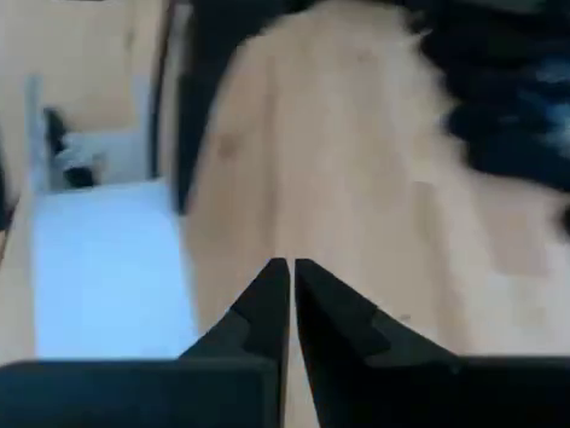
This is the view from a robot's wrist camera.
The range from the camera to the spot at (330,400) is 7.3 cm.
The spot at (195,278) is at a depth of 19.1 cm.
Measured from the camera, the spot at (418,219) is 24.8 cm away.
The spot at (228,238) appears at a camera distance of 20.4 cm.
